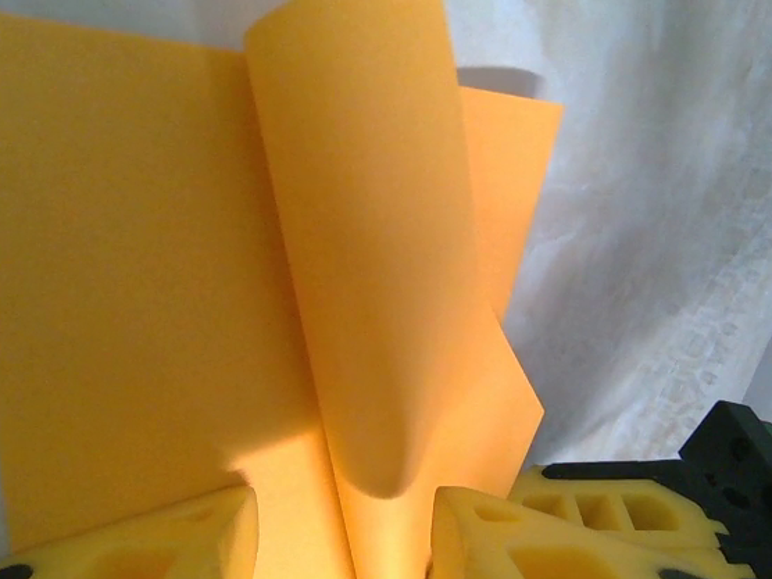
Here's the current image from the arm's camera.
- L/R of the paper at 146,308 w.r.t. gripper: left
